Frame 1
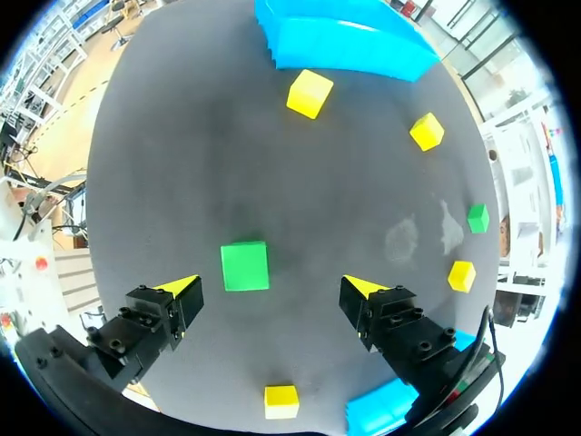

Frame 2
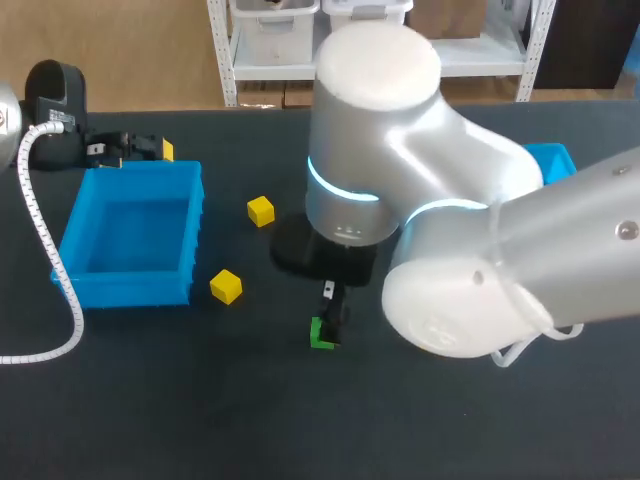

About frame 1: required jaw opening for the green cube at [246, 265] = 29 millimetres
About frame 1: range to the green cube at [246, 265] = 115 millimetres
